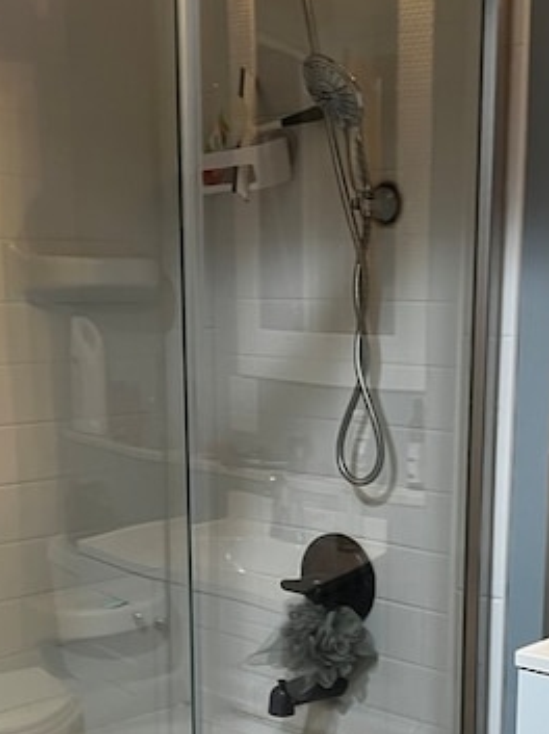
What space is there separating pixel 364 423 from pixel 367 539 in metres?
0.22

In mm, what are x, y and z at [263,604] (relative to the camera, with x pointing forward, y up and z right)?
(2418, -453, -22)

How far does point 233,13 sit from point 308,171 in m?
0.30

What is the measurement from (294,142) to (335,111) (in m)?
0.09

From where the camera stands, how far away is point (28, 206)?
2447mm

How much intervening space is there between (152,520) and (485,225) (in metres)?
0.84

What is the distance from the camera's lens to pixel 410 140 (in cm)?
236

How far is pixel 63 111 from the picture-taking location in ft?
8.10

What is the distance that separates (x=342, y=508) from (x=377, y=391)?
0.76ft

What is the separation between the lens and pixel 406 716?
7.68ft

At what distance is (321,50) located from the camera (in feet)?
7.85

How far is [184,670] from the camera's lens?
2456 millimetres

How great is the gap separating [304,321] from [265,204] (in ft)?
0.73

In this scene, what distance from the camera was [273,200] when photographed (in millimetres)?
2445

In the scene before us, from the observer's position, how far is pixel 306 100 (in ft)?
7.89

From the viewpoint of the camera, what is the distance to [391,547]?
2379mm

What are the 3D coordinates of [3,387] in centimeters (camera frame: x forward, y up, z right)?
(244, -4, -51)

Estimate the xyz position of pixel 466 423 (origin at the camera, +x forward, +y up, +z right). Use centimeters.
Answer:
(228, -10, 34)
